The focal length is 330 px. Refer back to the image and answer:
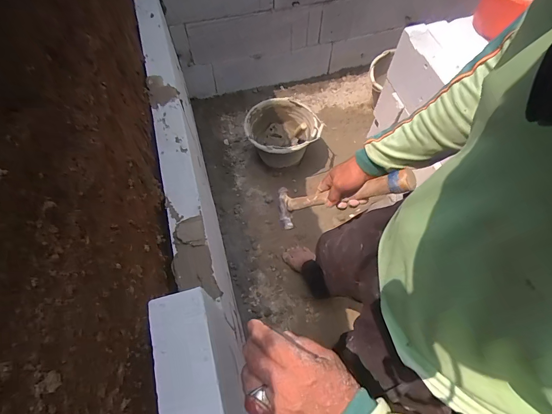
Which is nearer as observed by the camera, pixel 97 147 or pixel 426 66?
pixel 97 147

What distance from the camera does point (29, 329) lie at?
27.4 cm

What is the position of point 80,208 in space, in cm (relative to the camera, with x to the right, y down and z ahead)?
(-24.7, 0.2, 42.0)

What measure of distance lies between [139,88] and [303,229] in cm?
80.4

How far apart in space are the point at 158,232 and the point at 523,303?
635mm

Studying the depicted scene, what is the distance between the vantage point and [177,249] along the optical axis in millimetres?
687

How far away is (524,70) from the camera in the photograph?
218 mm

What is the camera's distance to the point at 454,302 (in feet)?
0.926

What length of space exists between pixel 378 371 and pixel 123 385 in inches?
13.79

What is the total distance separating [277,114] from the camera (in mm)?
1470

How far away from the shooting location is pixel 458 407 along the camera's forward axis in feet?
1.135

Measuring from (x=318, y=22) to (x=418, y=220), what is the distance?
1.408 metres

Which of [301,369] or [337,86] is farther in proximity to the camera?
[337,86]

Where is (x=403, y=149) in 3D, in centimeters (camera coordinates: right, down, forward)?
(20.4, -9.2, 53.2)

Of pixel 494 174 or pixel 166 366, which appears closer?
pixel 494 174

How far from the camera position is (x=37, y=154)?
14.39 inches

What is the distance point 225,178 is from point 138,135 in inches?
30.00

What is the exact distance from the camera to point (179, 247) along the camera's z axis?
68.7 centimetres

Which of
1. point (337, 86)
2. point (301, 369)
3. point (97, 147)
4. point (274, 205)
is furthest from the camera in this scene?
point (337, 86)

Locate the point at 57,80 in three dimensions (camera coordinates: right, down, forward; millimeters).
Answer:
(-294, -170, 446)

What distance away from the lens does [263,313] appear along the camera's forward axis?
3.973ft

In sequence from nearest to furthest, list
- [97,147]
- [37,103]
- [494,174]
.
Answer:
[494,174], [37,103], [97,147]

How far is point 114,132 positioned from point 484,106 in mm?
541
